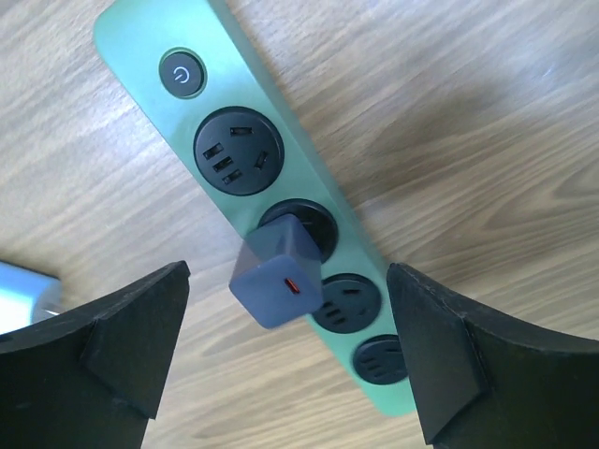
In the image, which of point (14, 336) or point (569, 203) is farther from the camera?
point (569, 203)

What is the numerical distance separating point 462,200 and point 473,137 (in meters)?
0.033

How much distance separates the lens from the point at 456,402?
0.286 ft

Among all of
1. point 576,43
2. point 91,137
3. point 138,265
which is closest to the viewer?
point 576,43

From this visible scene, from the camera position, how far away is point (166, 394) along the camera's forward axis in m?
0.262

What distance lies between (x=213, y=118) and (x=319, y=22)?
0.202ft

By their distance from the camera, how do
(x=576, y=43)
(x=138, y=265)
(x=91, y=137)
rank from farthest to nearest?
(x=138, y=265) → (x=91, y=137) → (x=576, y=43)

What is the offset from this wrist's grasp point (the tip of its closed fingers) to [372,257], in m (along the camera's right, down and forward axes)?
(0.041, -0.002, 0.032)

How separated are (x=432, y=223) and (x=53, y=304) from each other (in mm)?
226

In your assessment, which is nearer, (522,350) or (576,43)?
(522,350)

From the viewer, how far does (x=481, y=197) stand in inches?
7.33

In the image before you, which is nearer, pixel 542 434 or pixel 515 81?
pixel 542 434

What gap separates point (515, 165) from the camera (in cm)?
17.8

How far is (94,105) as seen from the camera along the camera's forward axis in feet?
0.557

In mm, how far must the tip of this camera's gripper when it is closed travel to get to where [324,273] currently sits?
32

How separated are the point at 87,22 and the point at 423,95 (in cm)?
14.9

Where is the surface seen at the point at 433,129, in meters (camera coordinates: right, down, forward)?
(0.062, -0.047, 0.171)

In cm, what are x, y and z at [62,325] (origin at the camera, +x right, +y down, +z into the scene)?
(-5.6, 2.2, 8.4)

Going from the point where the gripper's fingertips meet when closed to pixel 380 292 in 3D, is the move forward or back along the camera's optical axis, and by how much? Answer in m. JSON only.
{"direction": "forward", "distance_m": 0.032}

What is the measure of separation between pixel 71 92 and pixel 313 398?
23.5cm

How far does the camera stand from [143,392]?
10.8 cm

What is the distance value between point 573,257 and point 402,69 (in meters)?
0.142

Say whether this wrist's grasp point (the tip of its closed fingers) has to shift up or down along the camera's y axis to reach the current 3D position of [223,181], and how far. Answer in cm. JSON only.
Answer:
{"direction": "up", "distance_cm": 3.6}

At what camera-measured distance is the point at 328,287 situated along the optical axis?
0.578 ft

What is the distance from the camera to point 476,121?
0.169m

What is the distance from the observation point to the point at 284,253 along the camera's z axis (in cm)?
13.0

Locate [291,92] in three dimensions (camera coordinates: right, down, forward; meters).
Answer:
(-0.005, -0.062, 0.165)
